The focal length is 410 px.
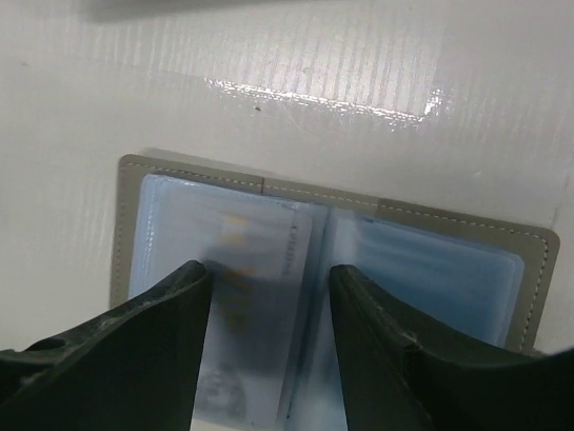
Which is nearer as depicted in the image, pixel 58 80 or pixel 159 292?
pixel 159 292

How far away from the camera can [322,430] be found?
0.16 metres

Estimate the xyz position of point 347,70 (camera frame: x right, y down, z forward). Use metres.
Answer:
(0.021, -0.052, 0.148)

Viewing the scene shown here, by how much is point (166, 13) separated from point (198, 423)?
0.17 metres

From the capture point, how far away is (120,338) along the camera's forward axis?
7.8 cm

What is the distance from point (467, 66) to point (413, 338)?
0.10m

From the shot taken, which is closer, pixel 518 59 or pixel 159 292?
pixel 159 292

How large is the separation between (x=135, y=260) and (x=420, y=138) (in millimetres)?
123

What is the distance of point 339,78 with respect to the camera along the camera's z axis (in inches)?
5.86

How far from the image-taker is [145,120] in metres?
0.17

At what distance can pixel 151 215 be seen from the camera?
16.8 cm

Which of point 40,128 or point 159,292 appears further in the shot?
point 40,128

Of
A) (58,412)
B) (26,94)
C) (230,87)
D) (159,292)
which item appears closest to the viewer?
(58,412)

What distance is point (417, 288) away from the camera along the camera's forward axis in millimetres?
141

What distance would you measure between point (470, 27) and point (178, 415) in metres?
0.15

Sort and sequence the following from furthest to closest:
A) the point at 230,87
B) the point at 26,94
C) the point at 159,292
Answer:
the point at 26,94 → the point at 230,87 → the point at 159,292

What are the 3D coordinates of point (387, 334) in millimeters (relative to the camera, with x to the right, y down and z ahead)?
(20, 24, 82)

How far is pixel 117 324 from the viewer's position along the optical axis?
0.09 metres

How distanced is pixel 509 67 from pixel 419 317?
0.09 metres

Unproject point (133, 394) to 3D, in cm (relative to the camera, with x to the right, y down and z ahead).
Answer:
(-2.7, 3.2, 7.1)

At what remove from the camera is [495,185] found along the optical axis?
141 mm

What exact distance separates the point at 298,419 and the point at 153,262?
0.09 meters

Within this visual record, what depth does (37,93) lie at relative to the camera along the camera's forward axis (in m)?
0.18
